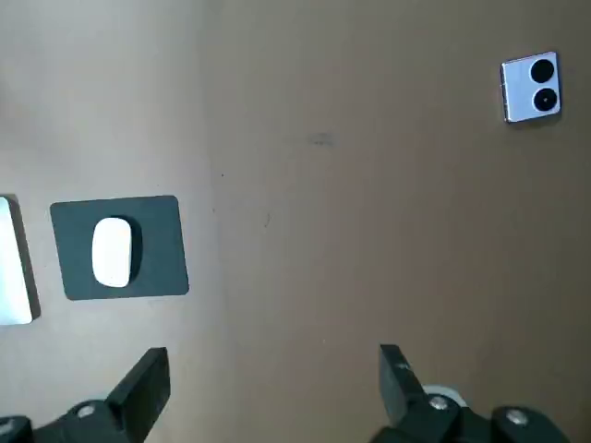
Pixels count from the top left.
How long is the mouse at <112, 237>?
Around 11.0 centimeters.
